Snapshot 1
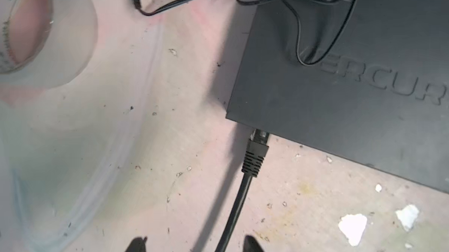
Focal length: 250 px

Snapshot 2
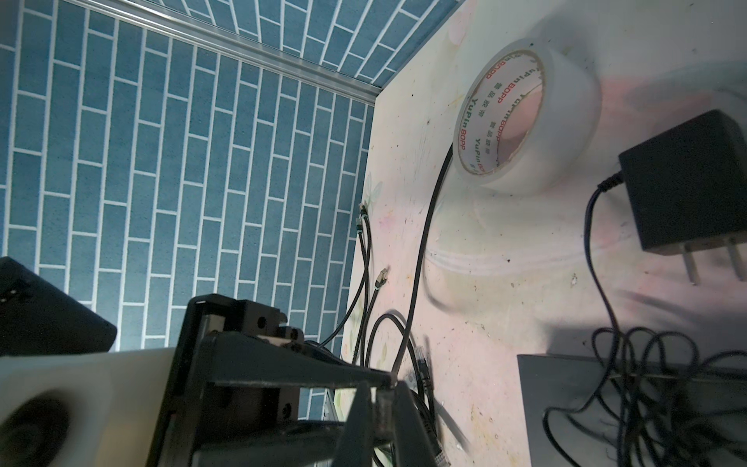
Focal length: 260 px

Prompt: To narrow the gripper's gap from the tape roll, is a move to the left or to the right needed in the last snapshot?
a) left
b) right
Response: b

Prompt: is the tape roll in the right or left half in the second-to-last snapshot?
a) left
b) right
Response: a

